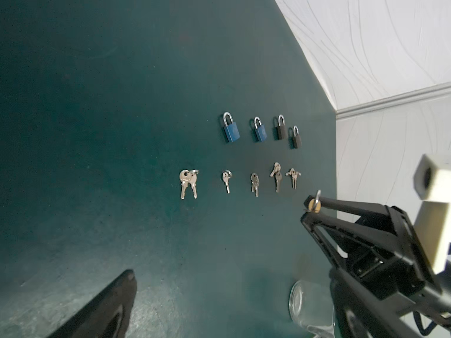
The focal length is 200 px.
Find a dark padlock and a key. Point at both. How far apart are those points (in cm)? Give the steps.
Dark padlock: at (281, 130), depth ≈ 43.3 cm
Key: at (226, 175), depth ≈ 30.3 cm
Difference in the image plane ≈ 14.4 cm
Depth difference = 43.3 − 30.3 = 13.0 cm
Total distance = √(difference in the image plane² + depth difference²) = √(14.4² + 13.0²) = 19.4 cm
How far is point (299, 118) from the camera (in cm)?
53.9
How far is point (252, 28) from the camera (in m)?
0.393
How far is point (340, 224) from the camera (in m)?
0.196
